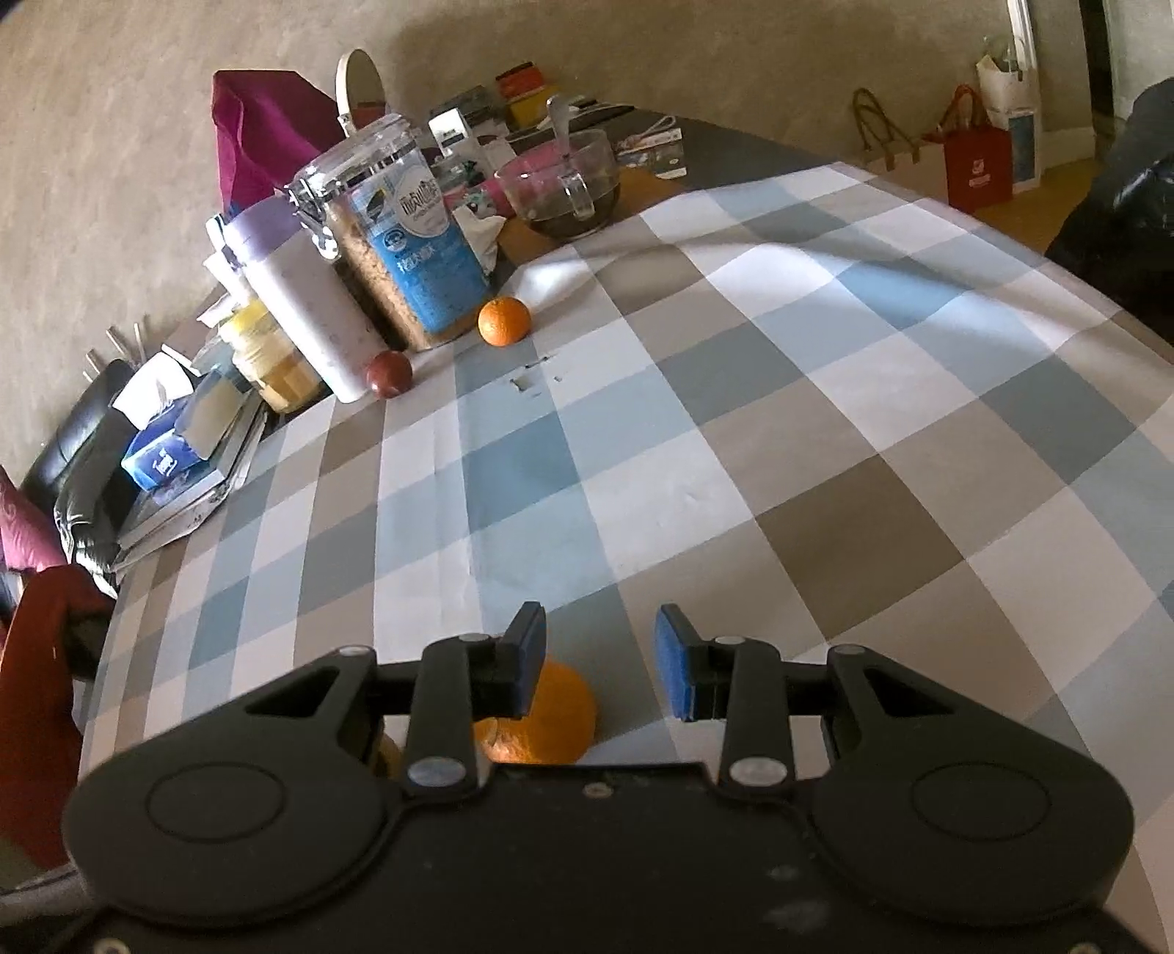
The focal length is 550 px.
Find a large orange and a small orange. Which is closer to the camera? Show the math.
Large orange: at (556, 733), depth ~ 15.4 cm
Small orange: at (503, 323), depth ~ 36.8 cm
Depths: 15.4 < 36.8
Closer: large orange
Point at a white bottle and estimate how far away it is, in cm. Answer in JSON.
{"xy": [287, 273], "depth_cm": 34.4}
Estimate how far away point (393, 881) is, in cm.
3.8
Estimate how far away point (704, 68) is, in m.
1.20
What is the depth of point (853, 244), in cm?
31.8
